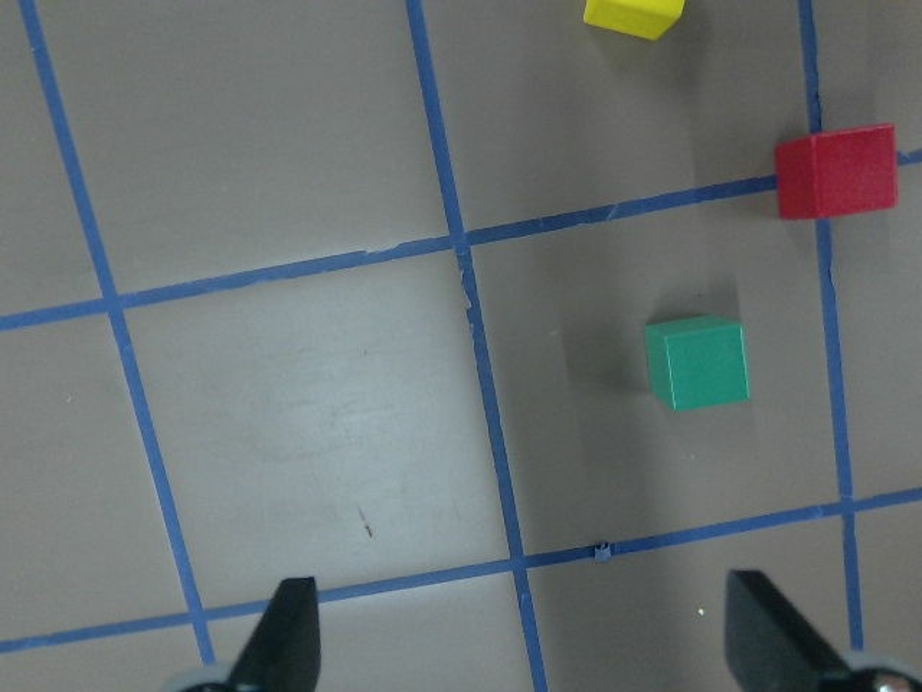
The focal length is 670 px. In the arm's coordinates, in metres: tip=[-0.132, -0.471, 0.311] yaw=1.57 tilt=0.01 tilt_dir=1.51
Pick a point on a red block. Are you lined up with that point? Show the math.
Red block: pixel (833, 173)
Where the gripper would land: (480, 379)
Gap right in the image ≈ 0.215 m
Gap up in the image ≈ 0.129 m
Image right, in the arm's axes = (cos(yaw), sin(yaw)) = (cos(1.57), sin(1.57)) = (0.001, 1.000)
Image up, in the arm's axes = (-sin(yaw), cos(yaw)) = (-1.000, 0.001)
Move = gap right · image right + gap up · image up = 0.215 · (0.001, 1.000) + 0.129 · (-1.000, 0.001) = (-0.129, 0.215) m
Goal = tip + move = (-0.132, -0.471) + (-0.129, 0.215) = (-0.261, -0.256) m
Distance to move = √((-0.129)² + 0.215²) = 0.251 m
Lined up (within 0.02 m)? 0.251 ≥ 0.02, so no
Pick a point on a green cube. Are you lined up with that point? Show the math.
Green cube: pixel (696, 356)
Where the gripper would land: (480, 379)
Gap right in the image ≈ 0.134 m
Gap up in the image ≈ 0.019 m
Image right, in the arm's axes = (cos(yaw), sin(yaw)) = (cos(1.57), sin(1.57)) = (0.001, 1.000)
Image up, in the arm's axes = (-sin(yaw), cos(yaw)) = (-1.000, 0.001)
Move = gap right · image right + gap up · image up = 0.134 · (0.001, 1.000) + 0.019 · (-1.000, 0.001) = (-0.019, 0.134) m
Goal = tip + move = (-0.132, -0.471) + (-0.019, 0.134) = (-0.151, -0.337) m
Distance to move = √((-0.019)² + 0.134²) = 0.135 m
Lined up (within 0.02 m)? 0.135 ≥ 0.02, so no
